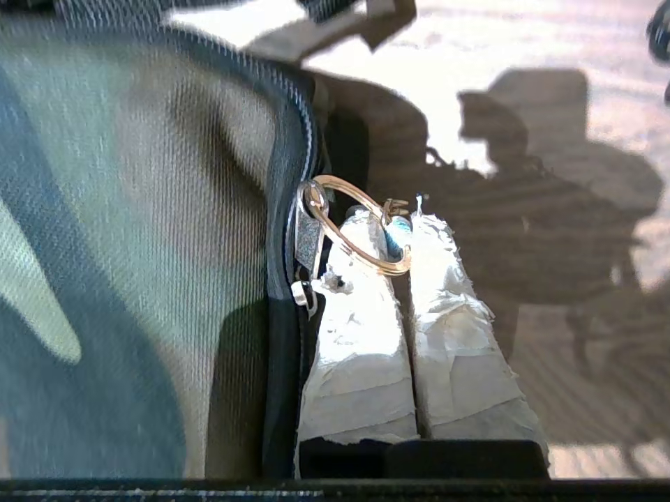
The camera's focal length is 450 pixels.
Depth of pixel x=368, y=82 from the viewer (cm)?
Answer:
~26.7 cm
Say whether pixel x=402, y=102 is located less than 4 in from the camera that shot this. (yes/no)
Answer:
no
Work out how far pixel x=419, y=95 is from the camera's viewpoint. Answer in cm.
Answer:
~26.4 cm
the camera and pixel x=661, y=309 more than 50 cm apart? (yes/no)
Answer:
no
